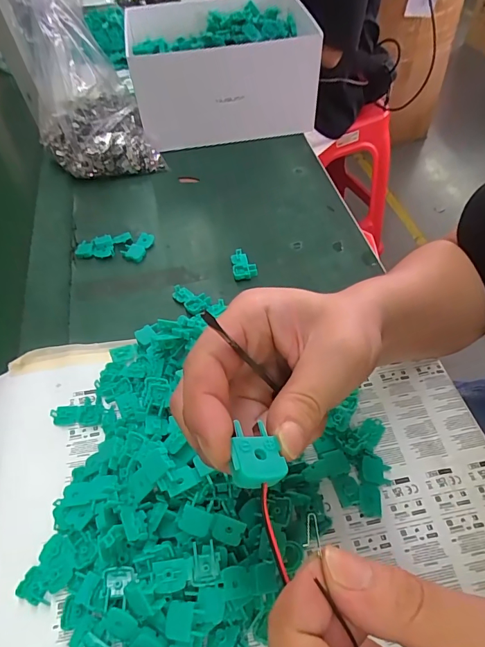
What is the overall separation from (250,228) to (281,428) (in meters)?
0.381

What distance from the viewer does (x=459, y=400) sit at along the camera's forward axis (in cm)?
34.1

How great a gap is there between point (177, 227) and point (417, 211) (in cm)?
141.4

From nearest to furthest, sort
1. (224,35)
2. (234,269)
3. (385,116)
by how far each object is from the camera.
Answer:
(234,269) < (224,35) < (385,116)

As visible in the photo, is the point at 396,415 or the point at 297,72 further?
the point at 297,72

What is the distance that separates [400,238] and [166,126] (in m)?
1.194

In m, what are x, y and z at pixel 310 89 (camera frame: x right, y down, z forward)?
(0.095, -0.323, 0.592)

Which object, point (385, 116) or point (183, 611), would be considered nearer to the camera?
point (183, 611)

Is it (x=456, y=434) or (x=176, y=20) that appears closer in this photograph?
(x=456, y=434)

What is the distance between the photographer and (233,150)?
0.627 metres

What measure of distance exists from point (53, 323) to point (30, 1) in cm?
30.1

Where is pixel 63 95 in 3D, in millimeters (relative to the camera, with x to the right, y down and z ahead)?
(-238, -299, 561)

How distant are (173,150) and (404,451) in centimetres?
52.5

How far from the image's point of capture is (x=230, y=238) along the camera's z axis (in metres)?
0.491

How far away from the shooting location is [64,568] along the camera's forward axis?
0.256m

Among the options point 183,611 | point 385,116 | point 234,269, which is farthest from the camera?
point 385,116

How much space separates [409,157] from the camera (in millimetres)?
1868

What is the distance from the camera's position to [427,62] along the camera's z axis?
1.646 meters

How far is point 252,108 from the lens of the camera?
1.961ft

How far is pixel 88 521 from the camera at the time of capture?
0.883 feet

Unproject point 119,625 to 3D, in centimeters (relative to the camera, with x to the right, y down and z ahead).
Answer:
(-7.6, 18.7, 22.8)

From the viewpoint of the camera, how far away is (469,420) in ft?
1.080

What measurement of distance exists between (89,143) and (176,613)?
0.551 m
